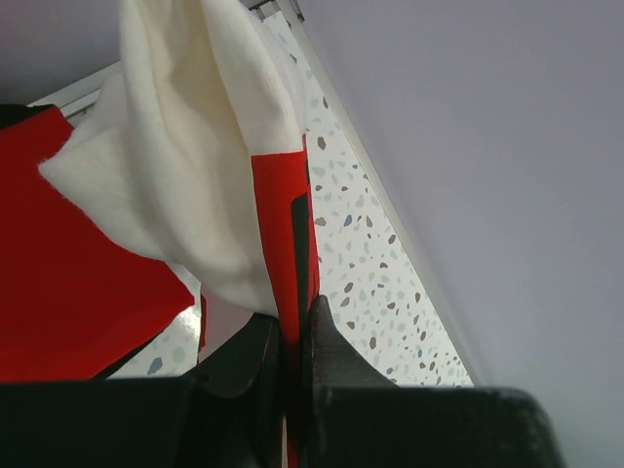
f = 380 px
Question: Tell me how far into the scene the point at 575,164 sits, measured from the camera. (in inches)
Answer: 15.3

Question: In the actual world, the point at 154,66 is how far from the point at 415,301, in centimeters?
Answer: 64.9

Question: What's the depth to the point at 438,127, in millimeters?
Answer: 475

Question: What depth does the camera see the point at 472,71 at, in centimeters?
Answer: 40.0

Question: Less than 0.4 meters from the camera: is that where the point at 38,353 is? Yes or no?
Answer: Yes

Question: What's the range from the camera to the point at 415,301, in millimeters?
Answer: 687

